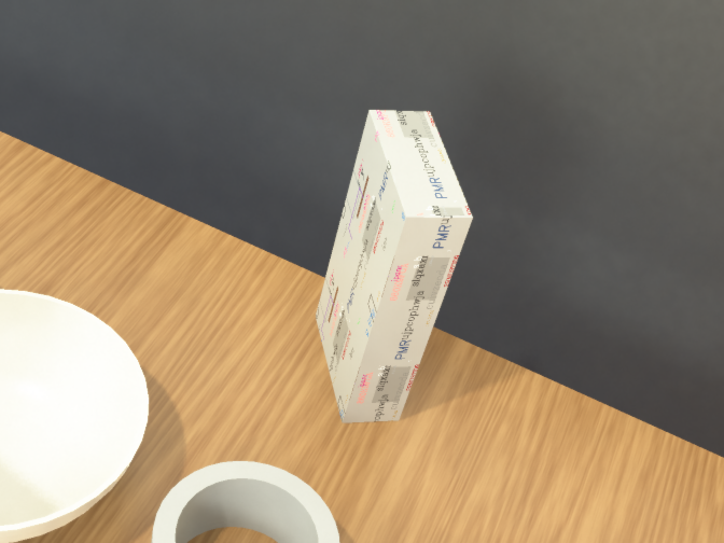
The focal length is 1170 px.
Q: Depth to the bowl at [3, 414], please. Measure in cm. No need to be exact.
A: About 69 centimetres.
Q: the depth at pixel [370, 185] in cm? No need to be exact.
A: About 68 centimetres.
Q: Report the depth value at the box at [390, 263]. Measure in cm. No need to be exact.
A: About 65 centimetres.
